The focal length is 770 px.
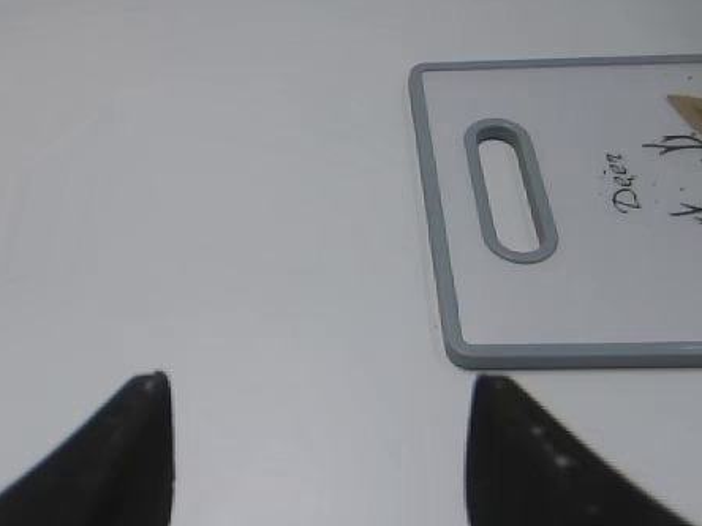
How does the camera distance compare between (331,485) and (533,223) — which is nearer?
(331,485)

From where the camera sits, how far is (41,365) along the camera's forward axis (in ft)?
1.24

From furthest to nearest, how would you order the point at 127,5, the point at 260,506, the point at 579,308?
the point at 127,5 → the point at 579,308 → the point at 260,506

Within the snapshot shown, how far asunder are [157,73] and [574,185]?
27.9 cm

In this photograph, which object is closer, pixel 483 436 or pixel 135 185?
pixel 483 436

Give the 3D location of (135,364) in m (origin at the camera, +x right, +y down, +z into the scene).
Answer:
(-0.106, 0.050, 0.378)

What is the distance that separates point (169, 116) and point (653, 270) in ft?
0.98

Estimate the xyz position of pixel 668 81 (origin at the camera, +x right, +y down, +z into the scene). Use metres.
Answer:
(0.201, -0.116, 0.504)

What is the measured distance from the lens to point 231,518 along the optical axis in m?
0.33

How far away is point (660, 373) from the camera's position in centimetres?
38.5

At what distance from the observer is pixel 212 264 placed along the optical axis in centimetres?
41.6

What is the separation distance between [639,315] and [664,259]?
0.04 metres

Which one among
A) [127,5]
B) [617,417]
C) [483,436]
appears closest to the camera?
[483,436]

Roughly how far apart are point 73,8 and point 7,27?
49mm

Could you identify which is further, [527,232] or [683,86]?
[683,86]

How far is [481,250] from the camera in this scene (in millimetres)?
419

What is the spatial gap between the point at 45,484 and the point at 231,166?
38.7cm

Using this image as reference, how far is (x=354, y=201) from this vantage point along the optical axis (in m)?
0.45

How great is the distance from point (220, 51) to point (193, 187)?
0.13 metres

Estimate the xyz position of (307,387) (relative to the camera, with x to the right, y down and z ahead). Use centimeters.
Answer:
(-2.1, 6.0, 37.3)

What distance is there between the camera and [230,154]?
467 mm

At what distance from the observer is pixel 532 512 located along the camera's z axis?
9.2 centimetres

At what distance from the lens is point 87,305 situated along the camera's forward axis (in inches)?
15.68
